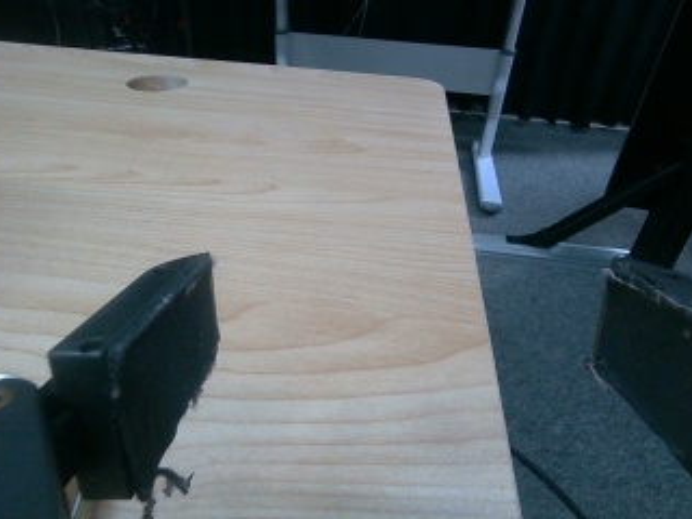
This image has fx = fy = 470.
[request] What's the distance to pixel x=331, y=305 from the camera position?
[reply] The depth is 0.191 m.
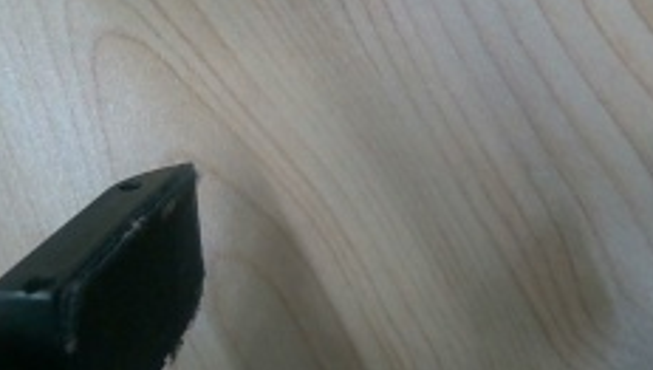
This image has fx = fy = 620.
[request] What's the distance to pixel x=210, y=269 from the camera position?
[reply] The depth is 0.118 m.
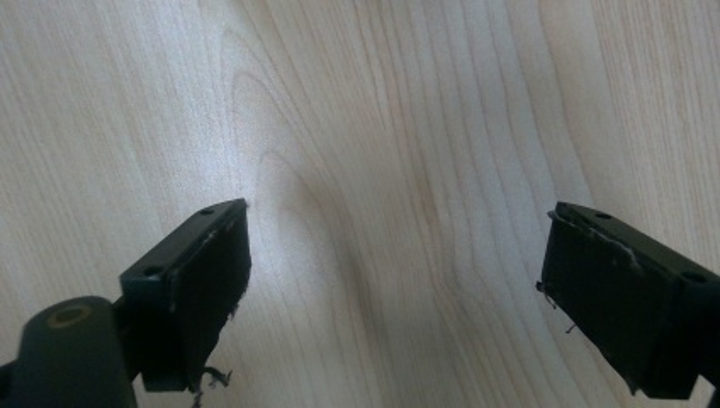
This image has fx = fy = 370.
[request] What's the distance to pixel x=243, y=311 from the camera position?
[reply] The depth is 0.144 m.
